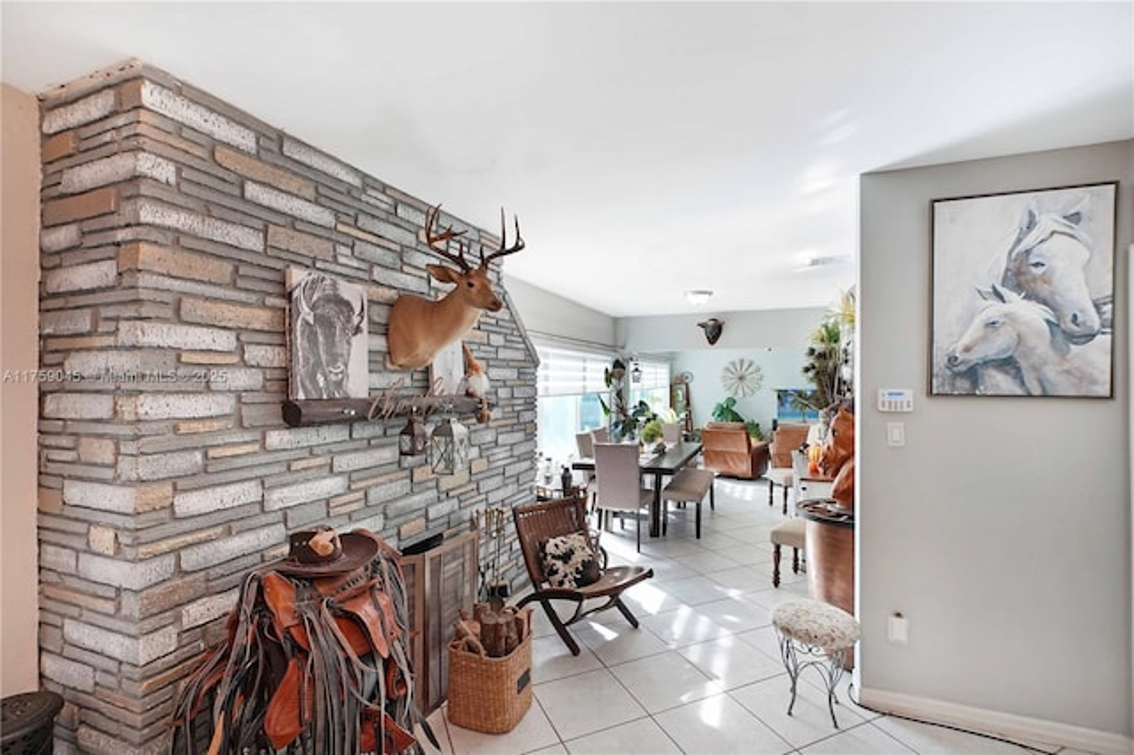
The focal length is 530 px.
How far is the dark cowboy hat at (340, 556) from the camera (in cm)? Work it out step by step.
Opposite edges: (287, 552), (379, 552)
True size ≈ 26.9 cm
Size in the image = 379 - 287 = 92 px
Depth = focal length * true size / size in the image = 530 * 26.9 / 92 = 155.0 cm
